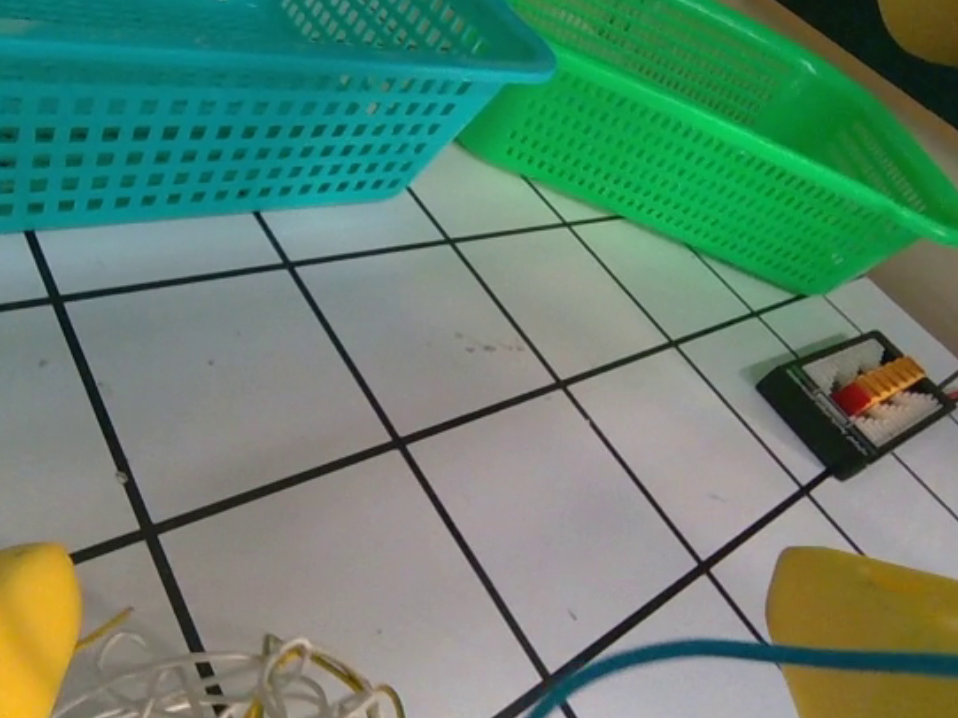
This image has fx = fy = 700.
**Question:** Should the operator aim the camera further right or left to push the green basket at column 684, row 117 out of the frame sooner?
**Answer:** Left.

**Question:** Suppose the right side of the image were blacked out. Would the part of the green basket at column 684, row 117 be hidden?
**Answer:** Yes.

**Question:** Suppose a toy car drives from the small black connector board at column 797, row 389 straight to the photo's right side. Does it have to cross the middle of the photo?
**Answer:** No.

